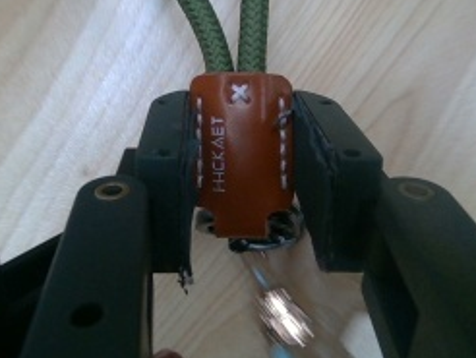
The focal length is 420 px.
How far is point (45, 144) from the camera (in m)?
0.142
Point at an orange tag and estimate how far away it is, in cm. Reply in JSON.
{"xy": [238, 99], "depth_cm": 9.8}
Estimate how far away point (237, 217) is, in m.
0.099
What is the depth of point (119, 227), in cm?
6.7
